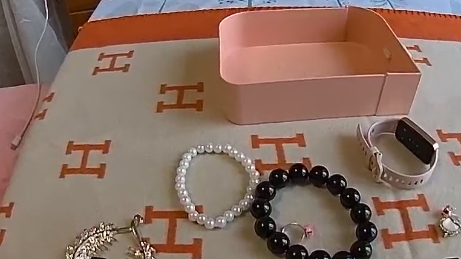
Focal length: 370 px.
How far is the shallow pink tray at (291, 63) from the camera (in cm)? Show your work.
Real size: about 19.3 cm
Opposite edges: (219, 69), (410, 57)
Size in the image = sqrt((410 - 219)^2 + (69 - 57)^2) = 191 px
Depth = focal length * real size / size in the image = 370 * 19.3 / 191 = 37.4 cm
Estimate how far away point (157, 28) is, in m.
0.45
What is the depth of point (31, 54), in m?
1.04
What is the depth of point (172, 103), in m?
0.35
